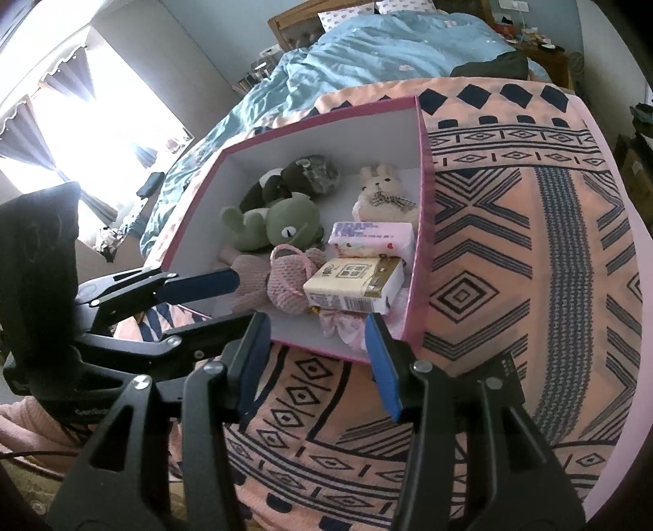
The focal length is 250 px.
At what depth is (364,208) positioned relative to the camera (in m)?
0.222

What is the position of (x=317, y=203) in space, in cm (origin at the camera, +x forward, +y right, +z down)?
(33.4, 0.1, -7.2)

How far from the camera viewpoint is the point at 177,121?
197.3 cm

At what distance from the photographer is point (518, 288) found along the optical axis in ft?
0.570

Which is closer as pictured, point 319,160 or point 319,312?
point 319,312

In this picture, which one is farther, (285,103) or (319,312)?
(285,103)

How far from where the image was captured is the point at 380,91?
1.311 feet

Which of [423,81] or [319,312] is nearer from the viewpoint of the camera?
[319,312]

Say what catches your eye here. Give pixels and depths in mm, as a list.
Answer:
- blanket [509, 244]: 194 mm

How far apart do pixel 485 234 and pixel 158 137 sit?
2.776m

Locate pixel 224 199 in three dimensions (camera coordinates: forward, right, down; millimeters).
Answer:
(359, -141, -87)

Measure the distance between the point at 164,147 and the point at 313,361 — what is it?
269.8 cm

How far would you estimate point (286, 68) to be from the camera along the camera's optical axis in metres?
1.271

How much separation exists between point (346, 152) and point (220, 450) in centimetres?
31.2

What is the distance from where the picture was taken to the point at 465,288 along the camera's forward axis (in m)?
0.202

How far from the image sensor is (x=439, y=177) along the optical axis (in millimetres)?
269

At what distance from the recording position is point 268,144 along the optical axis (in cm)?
31.7

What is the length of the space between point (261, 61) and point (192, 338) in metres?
2.708
